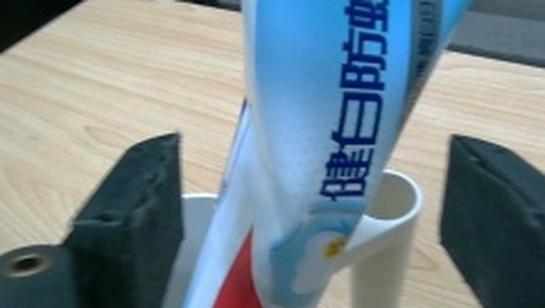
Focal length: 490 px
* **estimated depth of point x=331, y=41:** 8.0 cm
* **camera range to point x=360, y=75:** 7.8 cm
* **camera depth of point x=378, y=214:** 16.1 cm
